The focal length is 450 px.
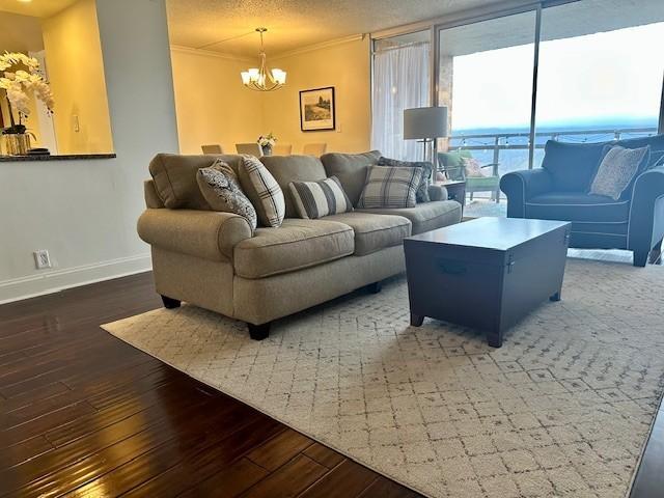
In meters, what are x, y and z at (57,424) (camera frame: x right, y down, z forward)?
(-0.99, 0.63, 1.61)

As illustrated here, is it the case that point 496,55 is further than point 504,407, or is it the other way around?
point 496,55

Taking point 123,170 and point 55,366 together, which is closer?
point 55,366

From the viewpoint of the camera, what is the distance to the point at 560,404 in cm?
161

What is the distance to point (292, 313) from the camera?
7.87 ft

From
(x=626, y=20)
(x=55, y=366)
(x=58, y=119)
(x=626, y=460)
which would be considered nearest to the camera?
(x=626, y=460)

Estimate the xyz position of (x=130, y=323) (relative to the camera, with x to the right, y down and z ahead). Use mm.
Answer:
(-1171, 431, 2594)

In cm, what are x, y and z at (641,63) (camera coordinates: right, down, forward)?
(311, -186, 448)

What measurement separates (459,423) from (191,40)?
626cm

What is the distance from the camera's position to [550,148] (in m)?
4.27

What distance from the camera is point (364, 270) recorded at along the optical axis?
2.80 meters

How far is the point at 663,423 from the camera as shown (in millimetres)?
1484

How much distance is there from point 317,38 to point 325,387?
5.68m

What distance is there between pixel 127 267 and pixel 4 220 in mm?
946

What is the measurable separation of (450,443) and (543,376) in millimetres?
638

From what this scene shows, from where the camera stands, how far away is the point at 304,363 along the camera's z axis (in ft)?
6.55

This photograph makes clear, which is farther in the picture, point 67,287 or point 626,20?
point 626,20

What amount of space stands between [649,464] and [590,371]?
0.57 meters

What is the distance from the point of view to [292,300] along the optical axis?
2.34 m

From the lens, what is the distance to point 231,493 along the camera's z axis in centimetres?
124

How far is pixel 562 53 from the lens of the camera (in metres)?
4.90

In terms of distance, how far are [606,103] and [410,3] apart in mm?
2388

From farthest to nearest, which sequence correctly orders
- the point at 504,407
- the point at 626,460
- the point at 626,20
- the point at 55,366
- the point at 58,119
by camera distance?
the point at 626,20, the point at 58,119, the point at 55,366, the point at 504,407, the point at 626,460
